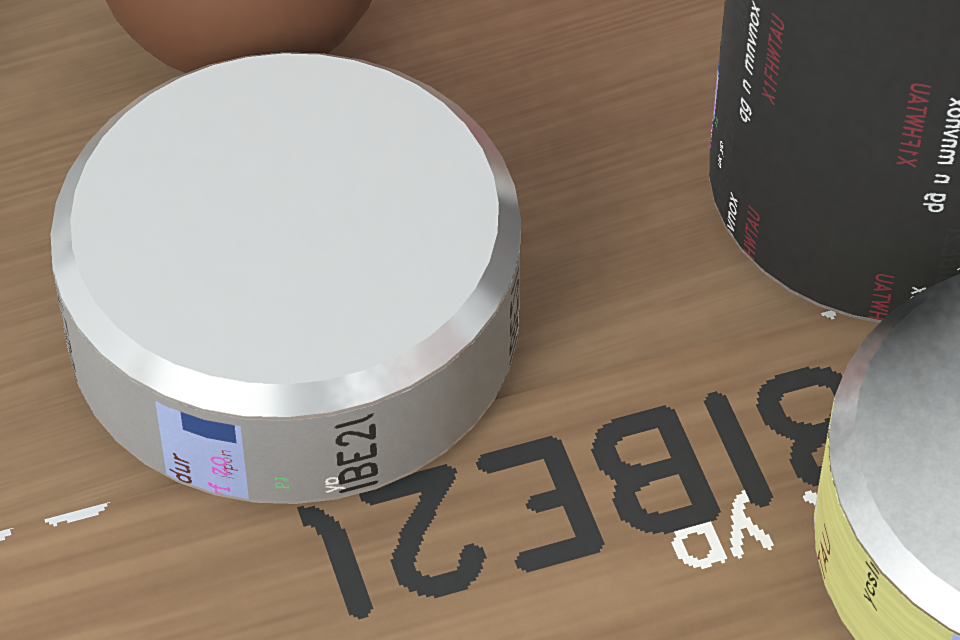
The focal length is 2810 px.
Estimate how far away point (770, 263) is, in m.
0.533
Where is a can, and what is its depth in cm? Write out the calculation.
Pixel: (289, 276)
Opposite edges: (54, 278), (519, 278)
Size in pixels = 519 - 54 = 465 px
Physical size ≈ 8.3 cm
Depth = focal length · physical size / size in pixels = 2810 · 8.3 / 465 = 50.2 cm
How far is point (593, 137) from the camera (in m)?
0.565
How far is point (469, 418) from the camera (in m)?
0.511
